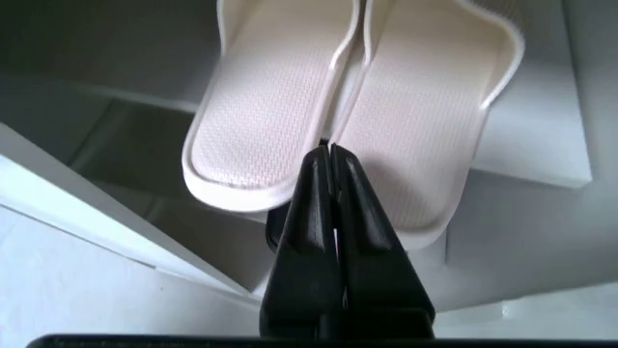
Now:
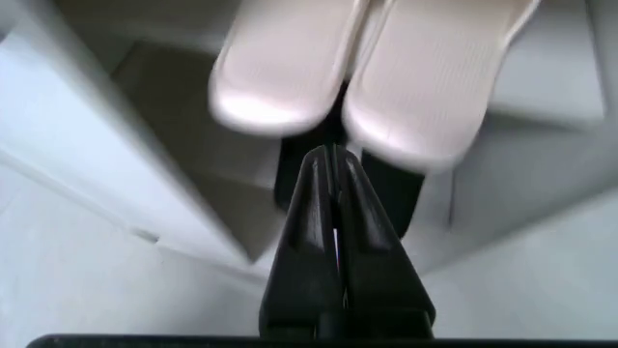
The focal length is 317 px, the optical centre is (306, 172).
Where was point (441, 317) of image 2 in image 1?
hidden
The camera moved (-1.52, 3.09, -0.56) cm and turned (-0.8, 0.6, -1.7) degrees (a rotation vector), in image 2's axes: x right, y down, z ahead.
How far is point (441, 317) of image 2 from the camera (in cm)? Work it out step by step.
Same point in image 1: hidden, so can't triangulate
Estimated depth ~ 68.2 cm
